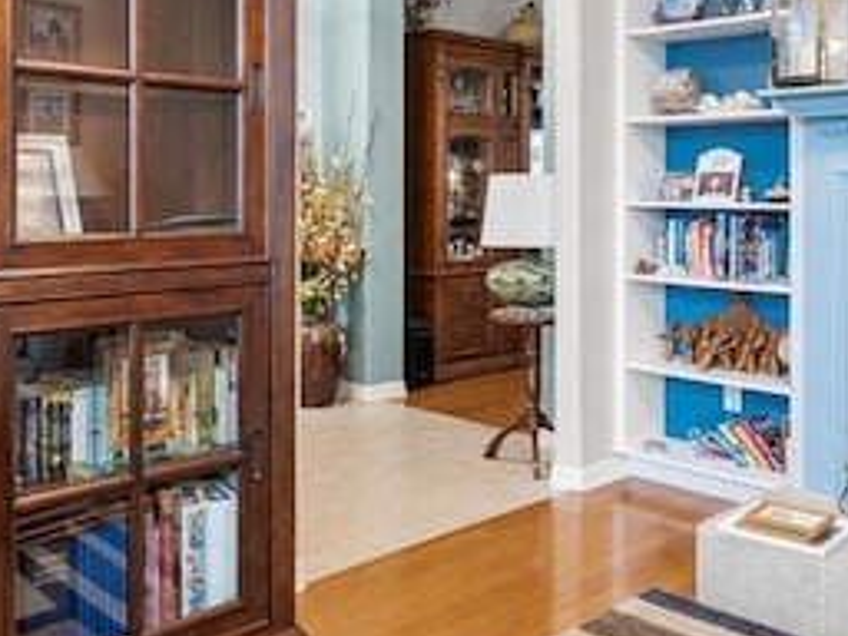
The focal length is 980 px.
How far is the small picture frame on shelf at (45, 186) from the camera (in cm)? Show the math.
Endpoints: (44, 133), (50, 239)
Physical span ≈ 23.5 cm
Span in pixels = √((50 - 44)² + (239 - 133)²) = 106 px
Depth = focal length · physical span / span in pixels = 980 · 23.5 / 106 = 217.3 cm
